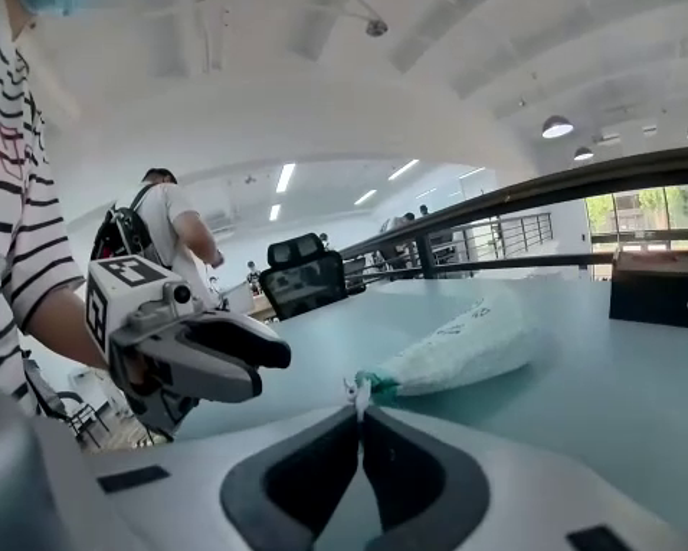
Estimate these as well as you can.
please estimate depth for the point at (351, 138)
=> about 2.51 meters
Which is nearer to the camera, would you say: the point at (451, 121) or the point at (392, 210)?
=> the point at (451, 121)
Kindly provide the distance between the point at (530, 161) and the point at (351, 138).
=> about 4.93 meters
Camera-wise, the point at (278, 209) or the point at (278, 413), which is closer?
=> the point at (278, 413)
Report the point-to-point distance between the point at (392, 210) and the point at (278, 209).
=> about 2.78 meters
